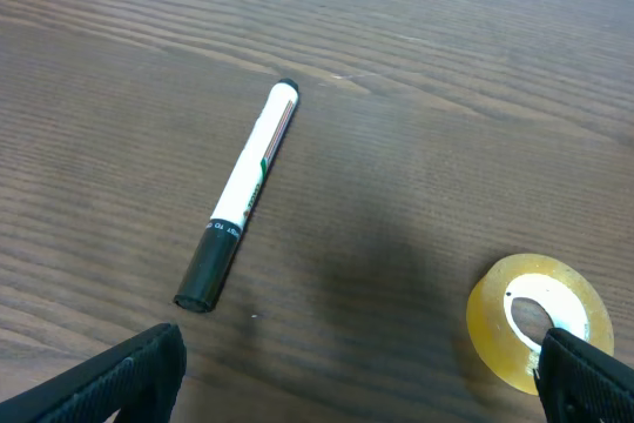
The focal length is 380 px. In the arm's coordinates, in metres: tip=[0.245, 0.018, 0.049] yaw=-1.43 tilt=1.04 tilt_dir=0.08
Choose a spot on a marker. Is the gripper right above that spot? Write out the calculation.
Marker: pixel (197, 295)
Spot straight below the gripper: (338, 389)
Offset right in the picture ≈ -0.059 m
Offset up in the picture ≈ 0.033 m
Picture right, in the arm's axes = (cos(yaw), sin(yaw)) = (cos(-1.43), sin(-1.43)) = (0.140, -0.990)
Picture up, in the arm's axes = (-sin(yaw), cos(yaw)) = (0.990, 0.140)
Move = offset right × picture right + offset up × picture up = -0.059 × (0.140, -0.990) + 0.033 × (0.990, 0.140) = (0.024, 0.063) m
Goal = tip + move = (0.245, 0.018) + (0.024, 0.063) = (0.269, 0.081) m
Distance to move = √(0.024² + 0.063²) = 0.067 m
Lined up (within 0.02 m)? 0.067 ≥ 0.02, so no
